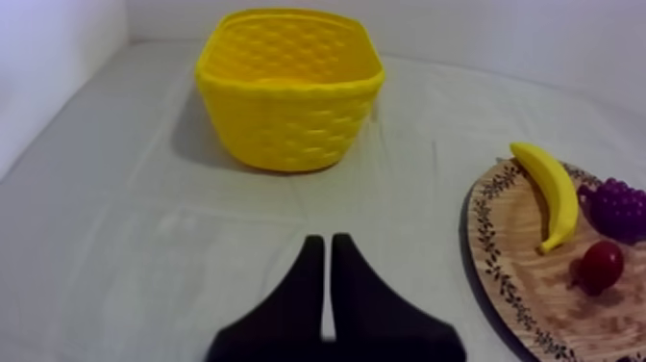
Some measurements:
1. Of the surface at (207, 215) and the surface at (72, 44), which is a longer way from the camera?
surface at (72, 44)
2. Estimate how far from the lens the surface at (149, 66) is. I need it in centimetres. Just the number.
56
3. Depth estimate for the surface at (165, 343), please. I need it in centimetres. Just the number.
26
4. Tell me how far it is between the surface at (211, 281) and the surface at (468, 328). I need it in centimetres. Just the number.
23
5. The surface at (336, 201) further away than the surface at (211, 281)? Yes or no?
yes
